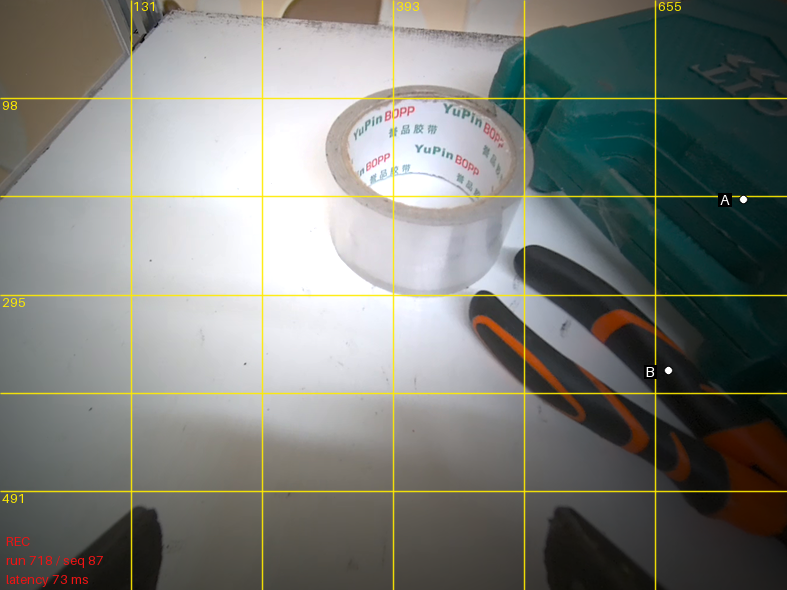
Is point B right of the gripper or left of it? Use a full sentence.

Relative to the gripper, point B is on the right.

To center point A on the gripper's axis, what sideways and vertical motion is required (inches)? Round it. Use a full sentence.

The lateral and vertical move bringing the gripper in line with point A is 6 inches right and 2 inches up.

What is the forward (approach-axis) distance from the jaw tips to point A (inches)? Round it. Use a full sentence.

In the pointing direction, the distance still to close between the jaws and point A is 4 inches.

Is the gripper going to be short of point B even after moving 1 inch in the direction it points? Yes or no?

yes

